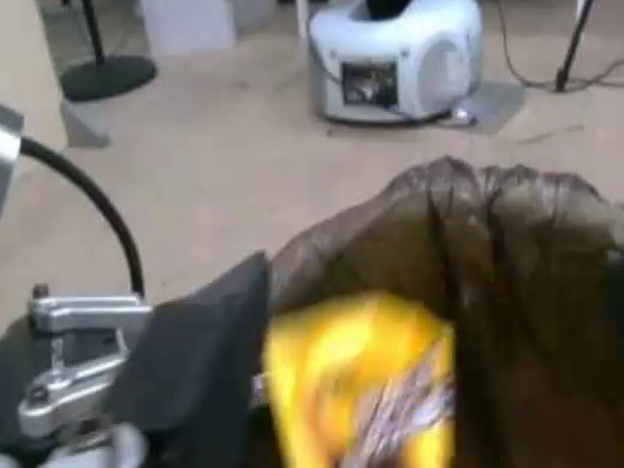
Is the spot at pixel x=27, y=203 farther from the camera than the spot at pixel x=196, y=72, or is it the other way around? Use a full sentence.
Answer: In this photo, of the spot at pixel x=27, y=203 and the spot at pixel x=196, y=72, the more distant one is the spot at pixel x=196, y=72.
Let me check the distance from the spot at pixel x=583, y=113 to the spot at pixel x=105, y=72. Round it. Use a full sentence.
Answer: The 3D distance between the spot at pixel x=583, y=113 and the spot at pixel x=105, y=72 comes to 1.7 m.
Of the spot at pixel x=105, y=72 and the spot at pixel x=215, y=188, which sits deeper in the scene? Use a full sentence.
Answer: Between the spot at pixel x=105, y=72 and the spot at pixel x=215, y=188, the more distant from the lens is the spot at pixel x=105, y=72.
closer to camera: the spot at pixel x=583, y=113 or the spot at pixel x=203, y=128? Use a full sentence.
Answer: Looking at the spot at pixel x=583, y=113 and the spot at pixel x=203, y=128, the camera sits closer to the spot at pixel x=583, y=113.
